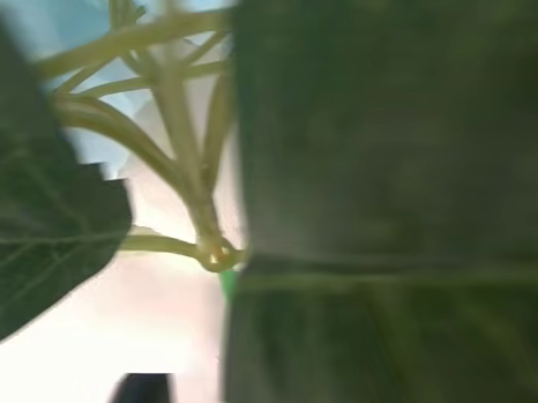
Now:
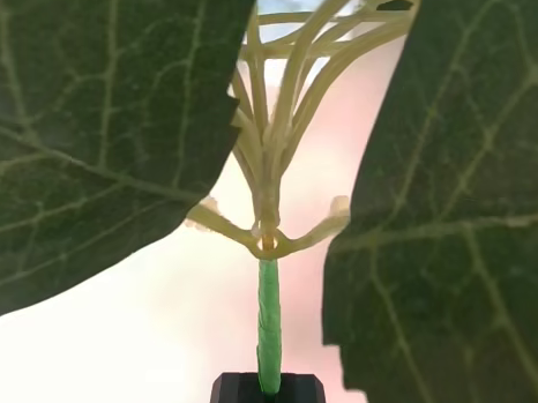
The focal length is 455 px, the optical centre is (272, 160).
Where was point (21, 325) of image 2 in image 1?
out of view
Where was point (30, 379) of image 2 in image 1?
out of view
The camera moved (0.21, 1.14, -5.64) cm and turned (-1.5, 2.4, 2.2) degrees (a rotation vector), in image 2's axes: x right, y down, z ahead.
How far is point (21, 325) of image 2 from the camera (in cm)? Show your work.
Match in image 1: out of view, so can't triangulate
Depth by eye: about 18.5 cm
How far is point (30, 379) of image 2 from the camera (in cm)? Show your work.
Match in image 1: out of view, so can't triangulate
Depth by eye: about 19.1 cm
